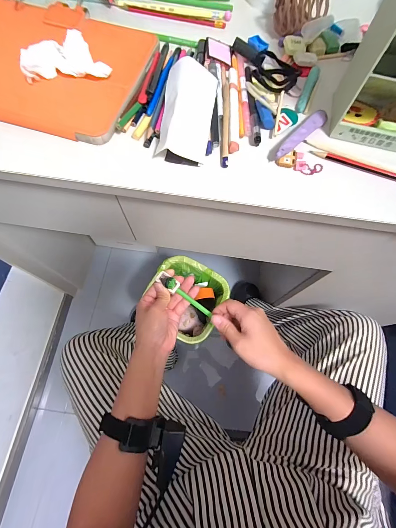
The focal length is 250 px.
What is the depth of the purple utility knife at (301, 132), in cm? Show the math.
Opposite edges: (275, 155), (326, 114)
Physical span across the view: about 8.2 cm
Apparent span = sqrt((326 - 275)^2 + (155 - 114)^2) = 65 px
Distance from the camera = focal length * physical span / apparent span = 250 * 8.2 / 65 = 31.5 cm
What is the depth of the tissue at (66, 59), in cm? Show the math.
Opposite edges: (21, 71), (110, 66)
Physical span across the view: about 11.2 cm
Apparent span = sqrt((110 - 21)^2 + (71 - 66)^2) = 89 px
Distance from the camera = focal length * physical span / apparent span = 250 * 11.2 / 89 = 31.5 cm
